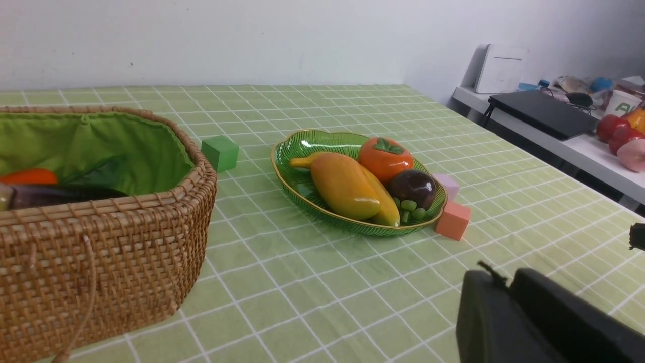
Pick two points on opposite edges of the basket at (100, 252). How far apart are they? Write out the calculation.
Real size: about 19.6 cm
Opposite edges: (108, 107), (108, 338)
Size in the image = 338 - 107 = 231 px
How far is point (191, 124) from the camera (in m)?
0.680
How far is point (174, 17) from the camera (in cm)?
70.5
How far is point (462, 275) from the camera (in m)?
0.538
